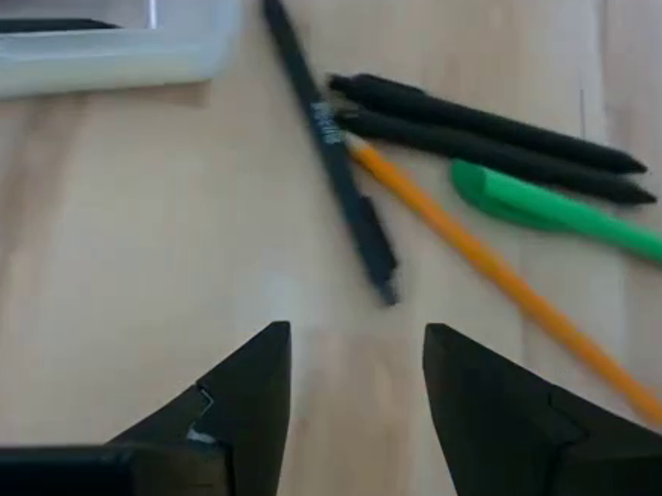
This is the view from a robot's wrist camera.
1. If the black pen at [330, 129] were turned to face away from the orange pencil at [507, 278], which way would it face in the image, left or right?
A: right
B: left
B
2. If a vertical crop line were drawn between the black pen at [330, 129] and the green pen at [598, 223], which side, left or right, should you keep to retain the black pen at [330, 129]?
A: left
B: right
A
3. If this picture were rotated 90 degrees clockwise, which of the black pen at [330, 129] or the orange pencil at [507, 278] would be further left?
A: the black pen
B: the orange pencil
B
